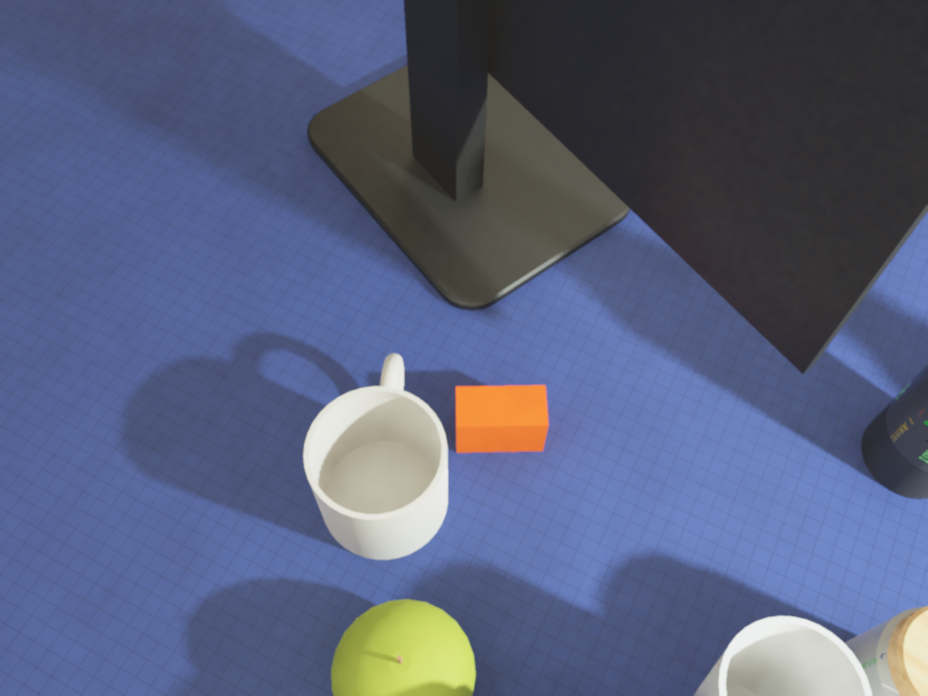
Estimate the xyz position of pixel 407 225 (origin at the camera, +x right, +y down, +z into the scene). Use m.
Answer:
(-0.041, -0.089, 0.663)

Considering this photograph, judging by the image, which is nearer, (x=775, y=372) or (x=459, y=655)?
(x=459, y=655)

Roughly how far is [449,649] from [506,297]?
263 mm

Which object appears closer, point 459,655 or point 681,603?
point 459,655

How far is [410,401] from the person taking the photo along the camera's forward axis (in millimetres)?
525

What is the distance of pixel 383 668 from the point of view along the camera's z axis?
457mm

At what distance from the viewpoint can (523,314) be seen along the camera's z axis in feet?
2.098

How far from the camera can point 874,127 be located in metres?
0.356

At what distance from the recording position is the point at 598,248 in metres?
0.667

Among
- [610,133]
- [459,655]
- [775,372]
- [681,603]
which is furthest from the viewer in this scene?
[775,372]

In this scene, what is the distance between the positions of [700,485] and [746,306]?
0.463ft

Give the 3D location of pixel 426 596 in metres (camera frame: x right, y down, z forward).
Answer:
(-0.022, 0.148, 0.544)

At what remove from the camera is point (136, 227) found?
0.673 metres

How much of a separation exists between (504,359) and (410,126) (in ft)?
0.693

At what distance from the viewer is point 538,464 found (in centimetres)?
58.6

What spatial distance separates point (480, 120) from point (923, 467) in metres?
0.352

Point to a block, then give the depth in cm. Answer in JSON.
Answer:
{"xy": [501, 419], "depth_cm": 55.6}

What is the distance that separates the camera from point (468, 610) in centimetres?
54.1
